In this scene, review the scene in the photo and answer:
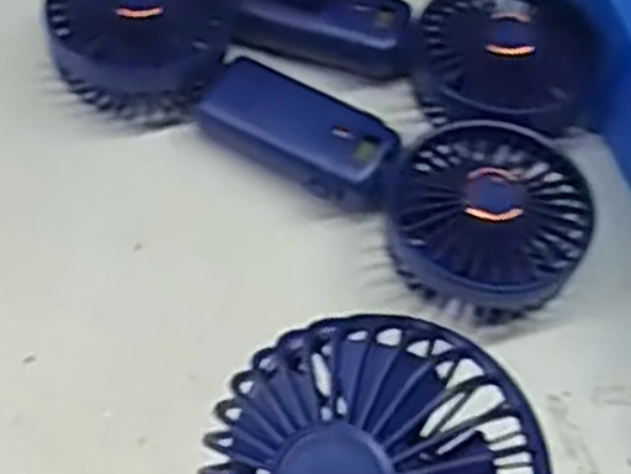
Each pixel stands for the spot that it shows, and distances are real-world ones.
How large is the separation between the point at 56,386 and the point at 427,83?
22.1 centimetres

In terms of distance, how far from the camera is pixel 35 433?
392 millimetres

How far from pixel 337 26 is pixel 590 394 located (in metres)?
0.210

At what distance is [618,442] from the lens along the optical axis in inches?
16.54

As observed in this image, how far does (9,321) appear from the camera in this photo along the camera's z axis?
417 mm

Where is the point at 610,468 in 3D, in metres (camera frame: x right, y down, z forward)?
(0.121, 0.095, 0.414)

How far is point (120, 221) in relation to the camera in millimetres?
448

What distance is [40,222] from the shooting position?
1.458 feet

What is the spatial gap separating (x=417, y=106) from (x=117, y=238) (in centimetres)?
16.3

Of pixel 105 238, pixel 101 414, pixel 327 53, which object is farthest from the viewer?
pixel 327 53

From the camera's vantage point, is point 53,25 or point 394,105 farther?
point 394,105

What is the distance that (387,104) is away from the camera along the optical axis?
49.8 centimetres

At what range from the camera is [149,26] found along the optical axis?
0.456m

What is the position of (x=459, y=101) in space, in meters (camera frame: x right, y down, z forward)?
(0.068, -0.064, 0.472)

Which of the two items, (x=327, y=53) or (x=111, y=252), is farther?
(x=327, y=53)

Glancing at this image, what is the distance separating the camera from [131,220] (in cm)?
44.9

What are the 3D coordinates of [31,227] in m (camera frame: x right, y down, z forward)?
(-0.129, -0.004, 0.443)

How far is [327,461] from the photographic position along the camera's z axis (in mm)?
237

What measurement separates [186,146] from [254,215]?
0.051 meters

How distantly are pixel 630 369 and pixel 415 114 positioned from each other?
0.158 meters

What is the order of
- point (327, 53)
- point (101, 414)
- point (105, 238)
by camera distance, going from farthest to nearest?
point (327, 53), point (105, 238), point (101, 414)

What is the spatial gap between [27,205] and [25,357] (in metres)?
0.078
